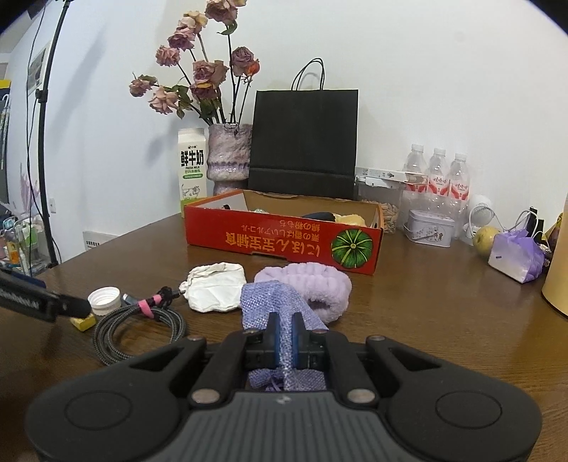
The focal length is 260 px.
The lilac headband seen at (312, 284) and the red box seen at (284, 238): distance?
[A] 41 mm [B] 167 mm [C] 83 mm [D] 21 mm
B
What's the distance from my viewpoint to the lilac headband seen at (312, 284)?
[A] 361 mm [B] 228 mm [C] 144 mm
B
Point (278, 166) or the red box seen at (284, 238), which one's closer?
[A] the red box seen at (284, 238) [B] point (278, 166)
A
which is deeper point (244, 120) or point (415, 61)
[A] point (244, 120) [B] point (415, 61)
A
closer to camera: point (214, 143) or point (148, 160)?
[A] point (148, 160) [B] point (214, 143)
B
What depth would a depth sensor at the camera report for point (198, 121)?
[A] 712 mm [B] 452 mm
A
